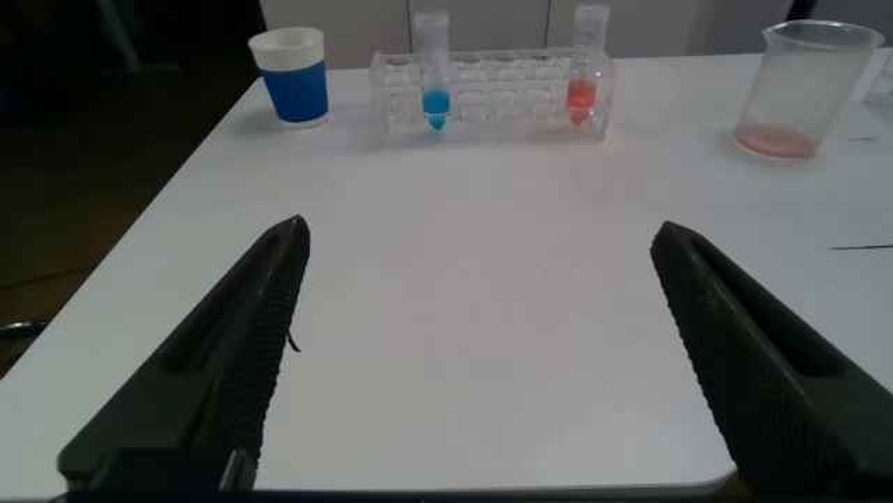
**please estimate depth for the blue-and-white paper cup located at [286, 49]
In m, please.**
0.450 m

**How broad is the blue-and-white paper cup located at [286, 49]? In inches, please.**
2.4 in

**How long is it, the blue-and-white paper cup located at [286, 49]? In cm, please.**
10.7 cm

